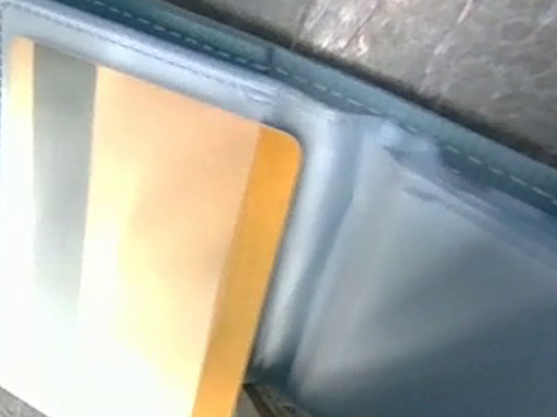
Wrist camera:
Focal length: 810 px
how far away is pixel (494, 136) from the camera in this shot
4.4 inches.

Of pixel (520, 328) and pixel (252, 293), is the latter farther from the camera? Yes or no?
Yes.

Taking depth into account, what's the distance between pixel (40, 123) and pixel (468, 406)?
3.4 inches.

